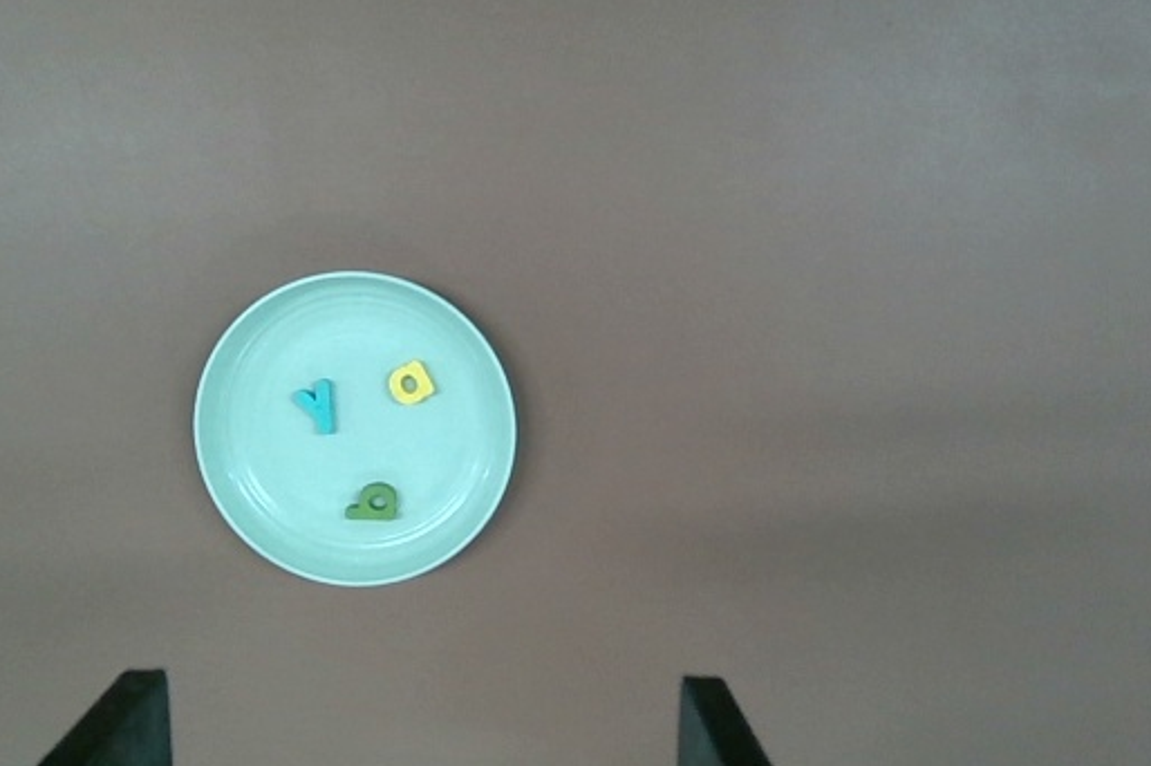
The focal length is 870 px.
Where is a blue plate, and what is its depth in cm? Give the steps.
Pixel: (301, 453)
Edges: (243, 317), (466, 540)
Size in the image = √((466 − 243)² + (540 − 317)²) = 315 px
Real size ≈ 19.6 cm
Depth = focal length × real size ÷ size in the image = 870 × 19.6 ÷ 315 = 54.1 cm
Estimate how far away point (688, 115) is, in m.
0.524
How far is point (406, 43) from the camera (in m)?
0.520
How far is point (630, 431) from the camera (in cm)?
55.6
